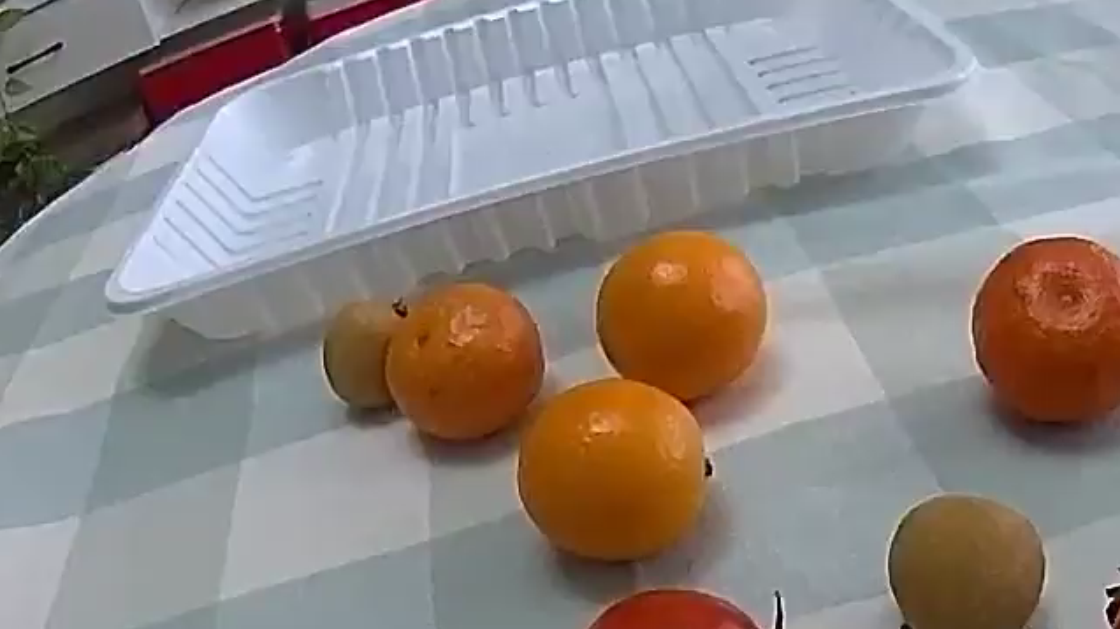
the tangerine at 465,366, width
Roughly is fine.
~42 millimetres
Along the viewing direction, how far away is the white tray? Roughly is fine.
~435 millimetres
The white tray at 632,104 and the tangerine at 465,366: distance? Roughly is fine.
~213 millimetres
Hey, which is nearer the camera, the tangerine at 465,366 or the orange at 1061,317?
the orange
